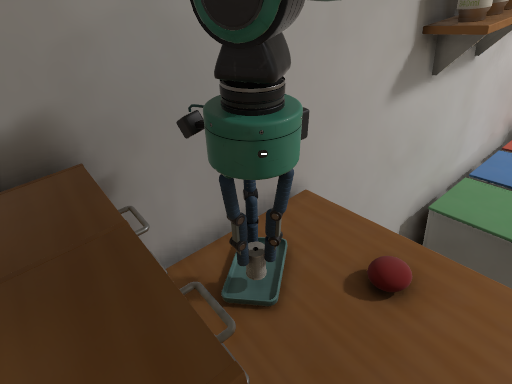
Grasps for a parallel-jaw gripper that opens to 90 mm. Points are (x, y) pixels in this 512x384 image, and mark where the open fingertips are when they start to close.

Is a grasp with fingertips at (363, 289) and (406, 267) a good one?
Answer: Yes

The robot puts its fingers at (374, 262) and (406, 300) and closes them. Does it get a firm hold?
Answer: Yes

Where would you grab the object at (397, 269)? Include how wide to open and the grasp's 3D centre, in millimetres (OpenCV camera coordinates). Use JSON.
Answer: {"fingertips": [[359, 274], [419, 287]], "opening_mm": 76, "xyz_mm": [179, 120, 441]}

